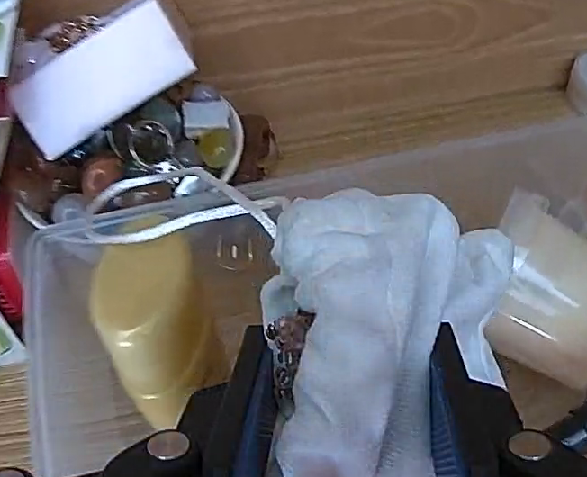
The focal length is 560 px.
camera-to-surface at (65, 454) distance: 141 mm
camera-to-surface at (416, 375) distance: 109 mm
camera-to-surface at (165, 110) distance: 235 mm
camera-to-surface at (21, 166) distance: 213 mm
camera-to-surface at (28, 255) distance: 173 mm
